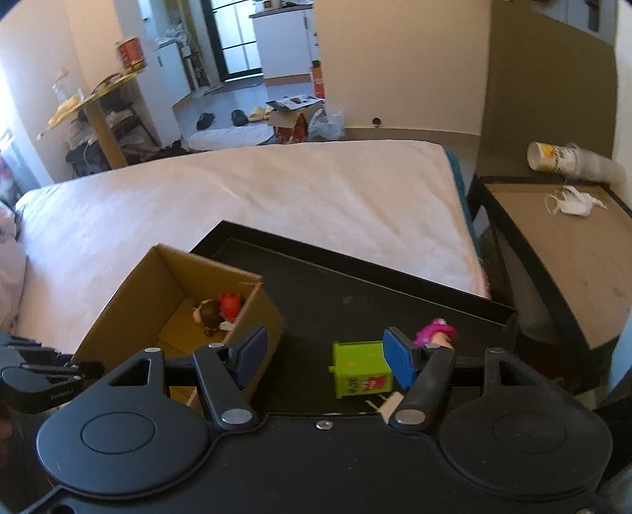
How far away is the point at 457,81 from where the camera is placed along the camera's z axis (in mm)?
1028

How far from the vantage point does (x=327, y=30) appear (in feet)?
3.134

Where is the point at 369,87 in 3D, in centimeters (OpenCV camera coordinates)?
(19.7, -77.7, 114.0)

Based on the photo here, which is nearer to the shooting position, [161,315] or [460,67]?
[161,315]

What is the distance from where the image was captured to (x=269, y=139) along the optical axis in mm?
1404

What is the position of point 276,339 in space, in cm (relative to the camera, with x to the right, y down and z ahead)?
(-4.4, 7.0, 25.4)

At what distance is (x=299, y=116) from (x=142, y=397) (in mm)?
1394

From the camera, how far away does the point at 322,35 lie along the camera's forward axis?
97.3cm

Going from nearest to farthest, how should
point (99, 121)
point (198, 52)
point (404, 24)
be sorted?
point (99, 121), point (404, 24), point (198, 52)

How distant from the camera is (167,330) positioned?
11.50 inches

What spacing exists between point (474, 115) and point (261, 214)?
4.046 feet

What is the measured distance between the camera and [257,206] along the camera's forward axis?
436 millimetres

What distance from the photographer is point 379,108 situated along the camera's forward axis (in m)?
1.211

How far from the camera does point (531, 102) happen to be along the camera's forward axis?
40.0 cm

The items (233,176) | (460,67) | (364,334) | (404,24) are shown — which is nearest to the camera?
(364,334)

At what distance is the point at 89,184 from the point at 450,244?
36.59 inches

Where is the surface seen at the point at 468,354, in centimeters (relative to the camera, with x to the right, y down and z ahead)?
(13.6, 8.9, 24.6)

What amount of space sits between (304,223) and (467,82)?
117.4cm

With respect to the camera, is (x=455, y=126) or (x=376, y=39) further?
(x=455, y=126)

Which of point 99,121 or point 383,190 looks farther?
point 99,121

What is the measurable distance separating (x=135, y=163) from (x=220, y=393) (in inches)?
68.48

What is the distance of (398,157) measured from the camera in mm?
466

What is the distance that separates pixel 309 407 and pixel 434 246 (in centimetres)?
22.6
